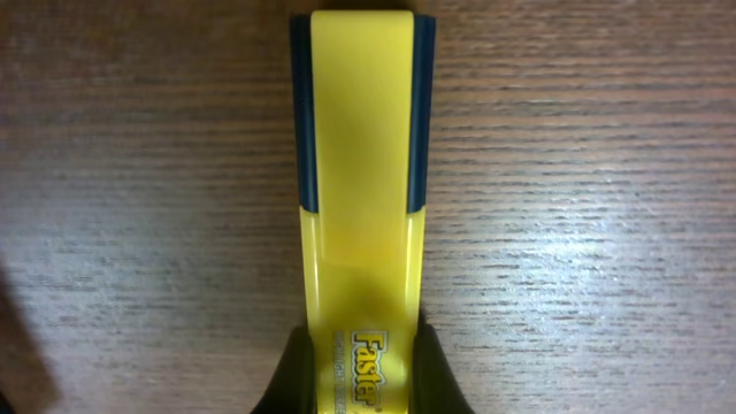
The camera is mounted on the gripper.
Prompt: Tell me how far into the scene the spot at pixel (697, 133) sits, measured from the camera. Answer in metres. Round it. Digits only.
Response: 0.08

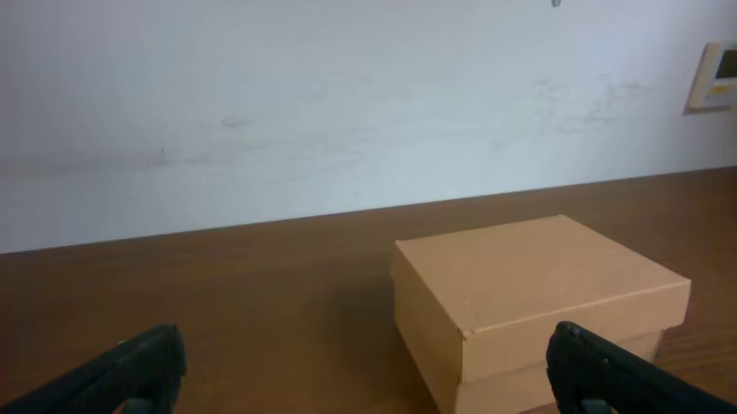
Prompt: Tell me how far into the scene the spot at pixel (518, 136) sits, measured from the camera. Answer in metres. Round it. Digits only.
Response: 0.69

